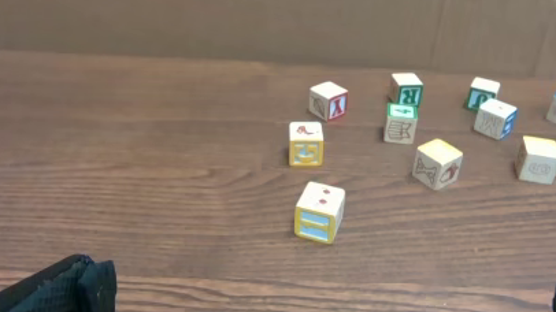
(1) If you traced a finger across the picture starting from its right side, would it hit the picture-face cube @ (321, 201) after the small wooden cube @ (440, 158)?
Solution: Yes.
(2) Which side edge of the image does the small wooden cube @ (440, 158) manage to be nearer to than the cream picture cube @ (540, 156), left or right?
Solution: Left.
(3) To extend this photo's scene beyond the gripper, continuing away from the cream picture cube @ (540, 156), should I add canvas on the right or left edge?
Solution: Left.
